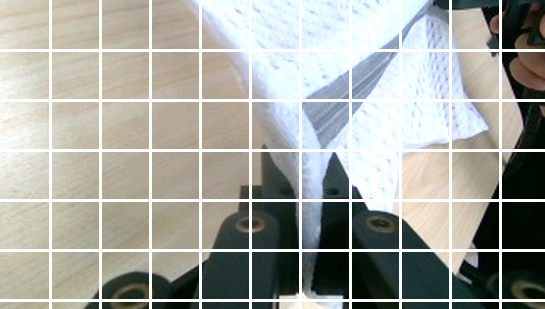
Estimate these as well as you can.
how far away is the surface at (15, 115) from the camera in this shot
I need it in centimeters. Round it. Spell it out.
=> ten centimetres
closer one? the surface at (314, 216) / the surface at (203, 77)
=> the surface at (314, 216)
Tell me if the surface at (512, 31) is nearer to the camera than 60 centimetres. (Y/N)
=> Y
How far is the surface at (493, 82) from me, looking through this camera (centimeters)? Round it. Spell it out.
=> forty-five centimetres
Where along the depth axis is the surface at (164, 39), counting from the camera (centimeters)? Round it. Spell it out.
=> fourteen centimetres
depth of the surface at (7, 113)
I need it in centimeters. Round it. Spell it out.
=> ten centimetres
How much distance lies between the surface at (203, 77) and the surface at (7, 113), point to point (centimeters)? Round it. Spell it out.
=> seven centimetres
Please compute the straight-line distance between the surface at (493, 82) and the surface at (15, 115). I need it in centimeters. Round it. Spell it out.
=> fifty centimetres
